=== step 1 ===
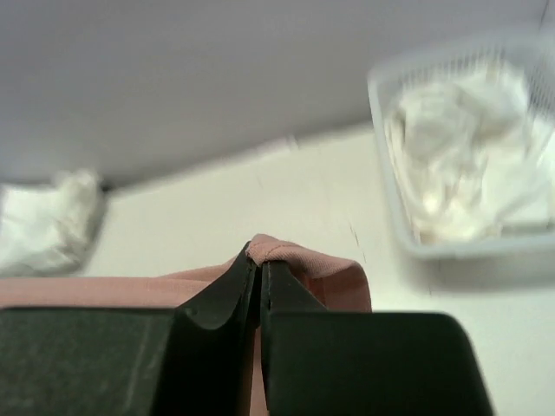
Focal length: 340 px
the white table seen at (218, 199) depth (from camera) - 695 mm
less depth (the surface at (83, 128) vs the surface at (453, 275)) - the surface at (453, 275)
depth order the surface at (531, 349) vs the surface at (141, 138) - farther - the surface at (141, 138)
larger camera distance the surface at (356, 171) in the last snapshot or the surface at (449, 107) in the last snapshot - the surface at (356, 171) in the last snapshot
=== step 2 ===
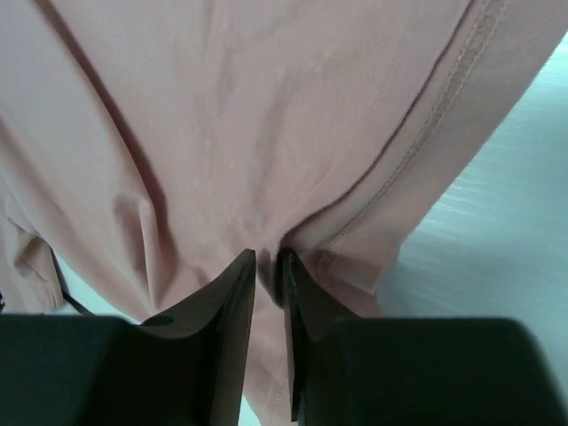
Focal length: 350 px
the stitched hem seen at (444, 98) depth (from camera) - 115 mm
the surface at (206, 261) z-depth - 212 mm
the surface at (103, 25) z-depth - 204 mm
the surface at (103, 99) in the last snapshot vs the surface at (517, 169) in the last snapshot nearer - the surface at (517, 169) in the last snapshot
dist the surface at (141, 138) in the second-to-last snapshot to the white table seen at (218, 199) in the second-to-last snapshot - 206 mm
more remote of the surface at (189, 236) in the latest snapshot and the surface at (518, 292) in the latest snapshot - the surface at (189, 236) in the latest snapshot
